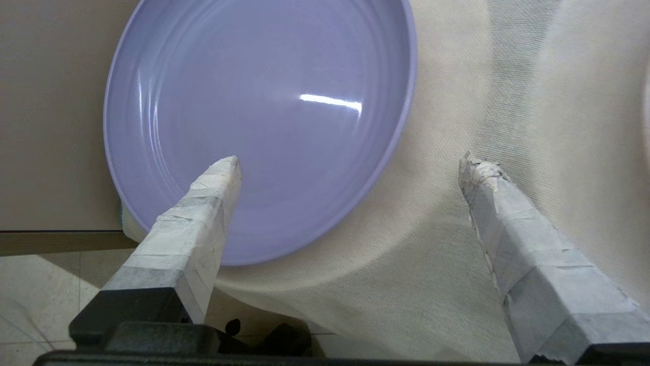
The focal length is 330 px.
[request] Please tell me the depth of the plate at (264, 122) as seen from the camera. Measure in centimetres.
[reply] The plate at (264, 122) sits about 20.0 cm away.
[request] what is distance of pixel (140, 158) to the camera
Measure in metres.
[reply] About 0.220 m from the camera.
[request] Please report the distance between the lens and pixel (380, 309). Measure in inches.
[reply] 6.9 in from the camera.
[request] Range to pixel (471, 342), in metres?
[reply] Somewhere near 0.164 m.
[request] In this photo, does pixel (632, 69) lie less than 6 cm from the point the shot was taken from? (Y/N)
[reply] N
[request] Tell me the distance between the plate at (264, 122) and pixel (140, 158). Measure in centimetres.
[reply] About 9.2 cm, straight-line.
